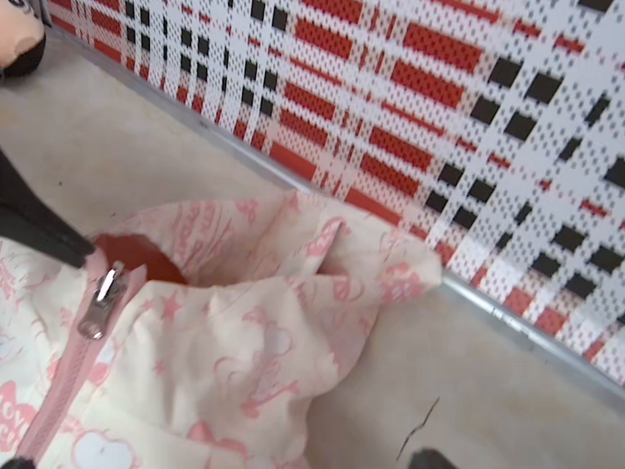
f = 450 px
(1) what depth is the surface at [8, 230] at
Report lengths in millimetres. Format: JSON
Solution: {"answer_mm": 163}
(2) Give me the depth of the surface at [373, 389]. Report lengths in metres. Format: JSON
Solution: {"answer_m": 0.387}
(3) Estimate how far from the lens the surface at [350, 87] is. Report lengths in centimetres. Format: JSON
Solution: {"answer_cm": 49.0}
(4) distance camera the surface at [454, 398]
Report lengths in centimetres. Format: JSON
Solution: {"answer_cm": 40.7}
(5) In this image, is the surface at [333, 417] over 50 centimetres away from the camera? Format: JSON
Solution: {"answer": false}
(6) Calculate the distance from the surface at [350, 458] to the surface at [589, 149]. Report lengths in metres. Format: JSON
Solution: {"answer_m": 0.292}
